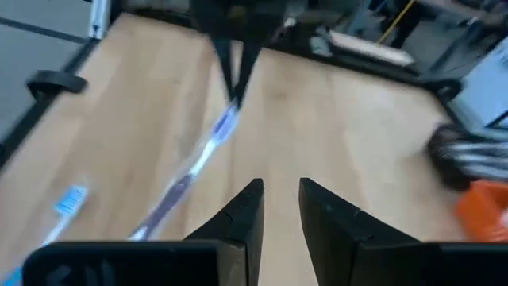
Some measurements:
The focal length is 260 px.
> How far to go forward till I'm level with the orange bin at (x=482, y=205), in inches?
It's 7.9 inches.
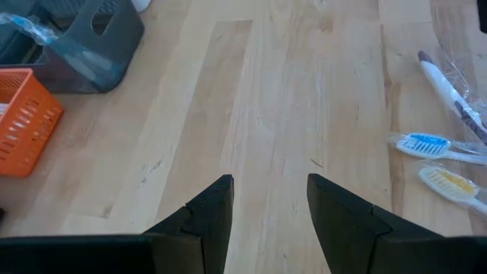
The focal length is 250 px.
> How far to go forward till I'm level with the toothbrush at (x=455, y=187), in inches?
It's 2.3 inches.
